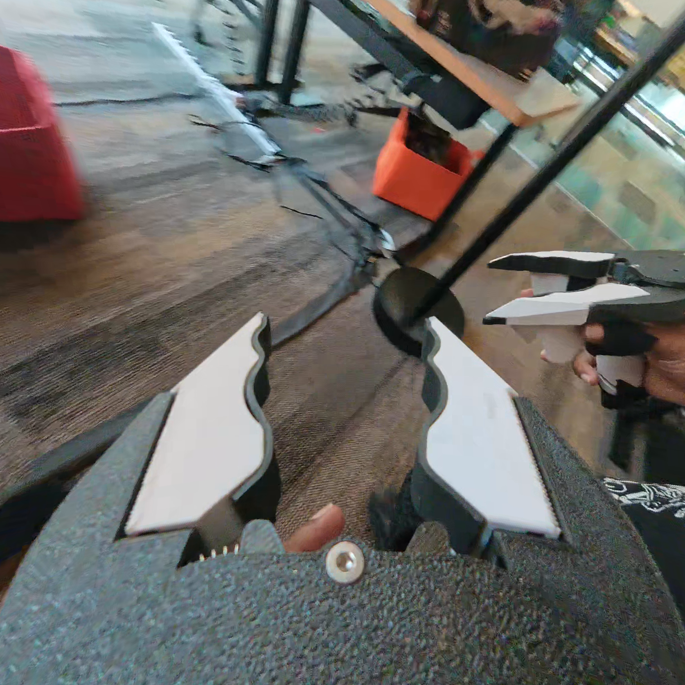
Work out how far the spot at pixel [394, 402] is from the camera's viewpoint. About 1.063 meters from the camera.
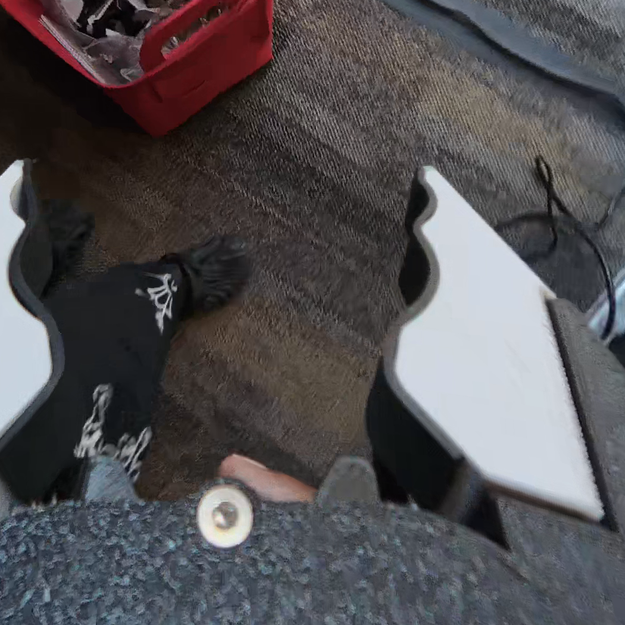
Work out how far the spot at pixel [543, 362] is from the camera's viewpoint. About 0.086 meters from the camera.
